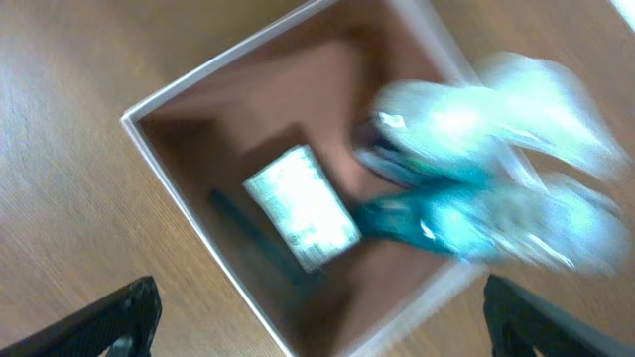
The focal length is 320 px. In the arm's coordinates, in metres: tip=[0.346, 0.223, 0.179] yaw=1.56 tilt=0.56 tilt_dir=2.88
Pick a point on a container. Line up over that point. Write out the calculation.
Container: at (276, 95)
Spot straight below the gripper: (282, 241)
Error right in the image ≈ -0.007 m
Error up in the image ≈ 0.129 m
Image right, in the arm's axes = (cos(yaw), sin(yaw)) = (cos(1.56), sin(1.56)) = (0.011, 1.000)
Image up, in the arm's axes = (-sin(yaw), cos(yaw)) = (-1.000, 0.011)
Move = error right * image right + error up * image up = -0.007 * (0.011, 1.000) + 0.129 * (-1.000, 0.011) = (-0.129, -0.006) m
Target = tip + move = (0.346, 0.223) + (-0.129, -0.006) = (0.217, 0.217) m
Length of the move = sqrt((-0.129)^2 + (-0.006)^2) = 0.129 m
Already lined up (within 0.02 m)? 0.129 >= 0.02, so no
